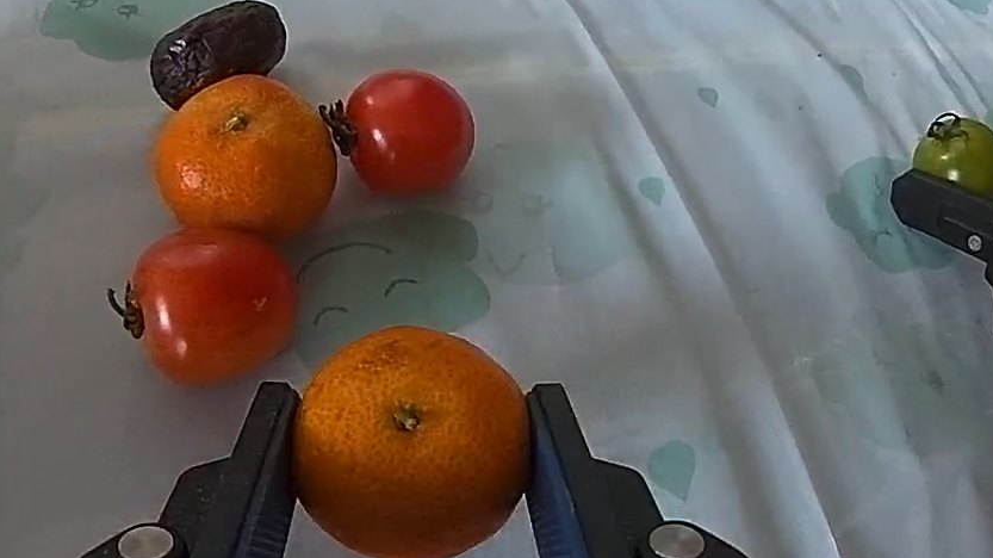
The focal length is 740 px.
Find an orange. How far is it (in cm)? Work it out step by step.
Location: (414, 431)
Edges: (293, 445), (528, 445)
Size in the image = 528 - 293 = 235 px
Actual size: about 3.4 cm
Distance from the camera = focal length * actual size / size in the image = 740 * 3.4 / 235 = 10.7 cm
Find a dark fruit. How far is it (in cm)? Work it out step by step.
Location: (235, 38)
Edges: (150, 76), (282, 24)
Size in the image = sqrt((282 - 150)^2 + (76 - 24)^2) = 142 px
Actual size: about 3.5 cm
Distance from the camera = focal length * actual size / size in the image = 740 * 3.5 / 142 = 18.2 cm
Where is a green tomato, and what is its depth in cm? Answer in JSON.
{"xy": [963, 152], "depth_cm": 18.5}
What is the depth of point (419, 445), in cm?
9.9
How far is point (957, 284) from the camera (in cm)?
19.2
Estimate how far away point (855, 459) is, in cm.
15.7
